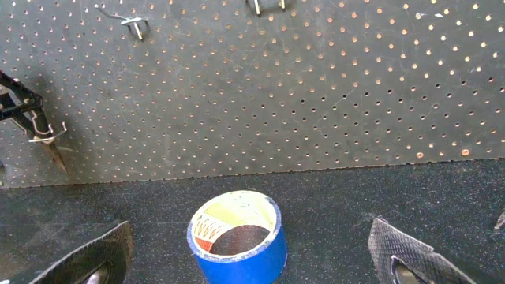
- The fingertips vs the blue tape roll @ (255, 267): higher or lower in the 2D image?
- higher
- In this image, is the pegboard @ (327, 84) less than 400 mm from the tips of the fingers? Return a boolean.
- true
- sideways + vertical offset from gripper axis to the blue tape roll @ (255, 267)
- 2 mm right / 119 mm down
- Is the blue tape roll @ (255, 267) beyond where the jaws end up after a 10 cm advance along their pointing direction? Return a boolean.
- false
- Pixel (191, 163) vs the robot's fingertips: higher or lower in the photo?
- higher
